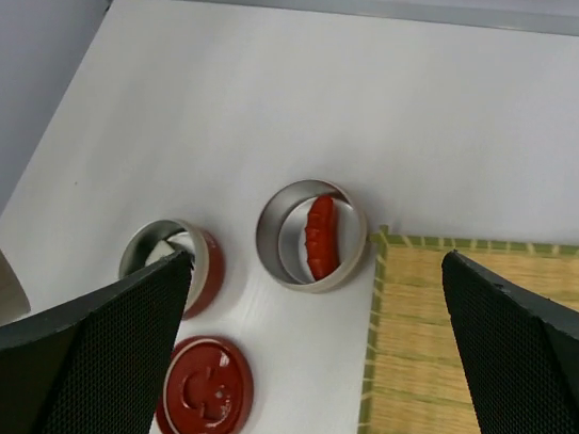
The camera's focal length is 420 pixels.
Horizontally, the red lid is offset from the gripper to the left.
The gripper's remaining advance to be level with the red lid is four centimetres.
